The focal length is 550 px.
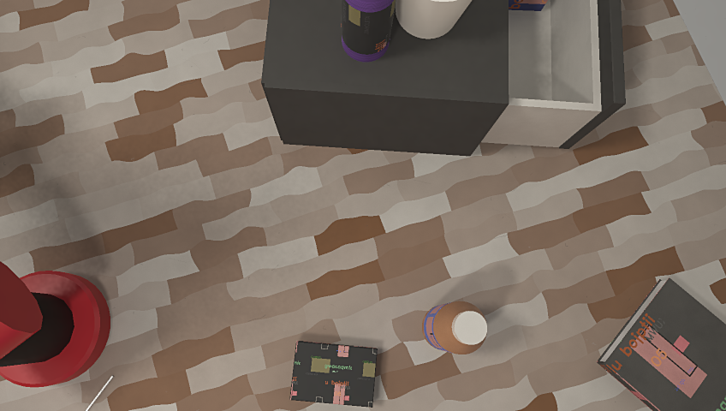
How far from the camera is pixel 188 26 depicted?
2.307 feet

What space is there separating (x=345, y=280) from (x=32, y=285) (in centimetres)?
34.1

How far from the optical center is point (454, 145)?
64.1 centimetres

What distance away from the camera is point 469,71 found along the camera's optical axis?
524mm

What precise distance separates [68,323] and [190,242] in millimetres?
150

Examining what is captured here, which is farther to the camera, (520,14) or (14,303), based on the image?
(520,14)

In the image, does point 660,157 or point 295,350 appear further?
point 660,157

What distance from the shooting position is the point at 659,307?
624mm

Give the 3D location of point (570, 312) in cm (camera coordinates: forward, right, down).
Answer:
(64.0, 24.3, 12.6)

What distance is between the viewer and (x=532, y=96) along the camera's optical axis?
684 millimetres

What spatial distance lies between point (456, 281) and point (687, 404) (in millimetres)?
282

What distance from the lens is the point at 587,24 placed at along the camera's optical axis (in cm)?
58.9

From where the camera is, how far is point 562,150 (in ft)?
2.242

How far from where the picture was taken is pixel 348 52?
51.8 centimetres

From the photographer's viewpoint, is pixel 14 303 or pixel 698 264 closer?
pixel 14 303

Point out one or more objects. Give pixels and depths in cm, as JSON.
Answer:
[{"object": "bottle", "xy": [455, 327], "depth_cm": 49.7}, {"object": "box", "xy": [334, 373], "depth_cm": 59.1}]

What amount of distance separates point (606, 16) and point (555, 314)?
0.332m

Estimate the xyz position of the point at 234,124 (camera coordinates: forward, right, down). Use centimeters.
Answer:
(67.7, -15.9, -10.0)
